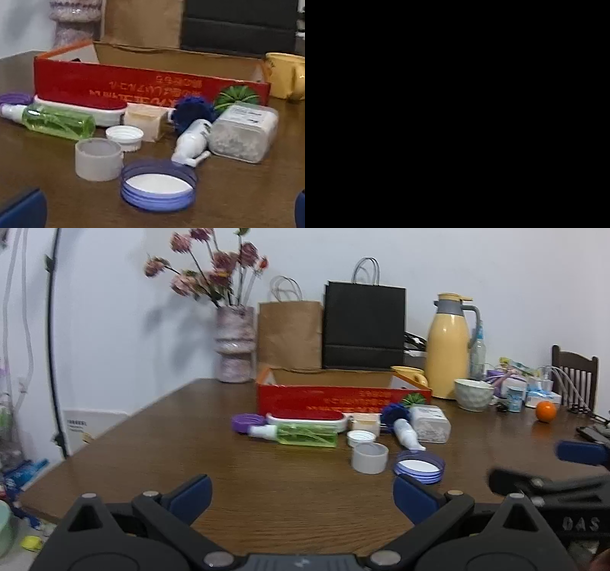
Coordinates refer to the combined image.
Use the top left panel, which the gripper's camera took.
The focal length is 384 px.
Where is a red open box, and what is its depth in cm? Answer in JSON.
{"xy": [151, 83], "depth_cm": 49.6}
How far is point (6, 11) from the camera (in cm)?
104.0
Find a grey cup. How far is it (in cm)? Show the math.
Location: (98, 158)
Endpoints: (74, 159), (123, 159)
Apparent size = 123 - 74 = 49 px
Real size ≈ 4.4 cm
Distance = focal length × real size / apparent size = 384 × 4.4 / 49 = 34.5 cm
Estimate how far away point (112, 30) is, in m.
0.935
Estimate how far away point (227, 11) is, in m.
0.815
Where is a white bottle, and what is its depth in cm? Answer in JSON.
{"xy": [195, 140], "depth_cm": 39.4}
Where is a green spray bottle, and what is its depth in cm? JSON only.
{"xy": [56, 121], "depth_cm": 41.9}
